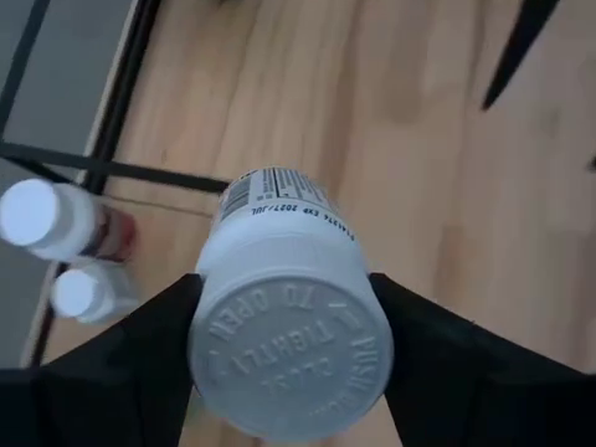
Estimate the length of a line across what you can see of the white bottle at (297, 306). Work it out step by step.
Actual span: about 3.8 cm
Edge pixels: (200, 295), (385, 317)
Span in pixels = sqrt((385 - 200)^2 + (317 - 295)^2) = 186 px
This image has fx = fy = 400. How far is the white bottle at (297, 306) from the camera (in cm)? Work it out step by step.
Distance from the camera = focal length * actual span / span in pixels = 400 * 3.8 / 186 = 8.2 cm
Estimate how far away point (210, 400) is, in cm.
8.5
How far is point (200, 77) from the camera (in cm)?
49.5
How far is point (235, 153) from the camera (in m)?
0.468
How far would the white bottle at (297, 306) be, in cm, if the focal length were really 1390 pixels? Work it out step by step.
Distance from the camera = focal length * actual span / span in pixels = 1390 * 3.8 / 186 = 28.4 cm
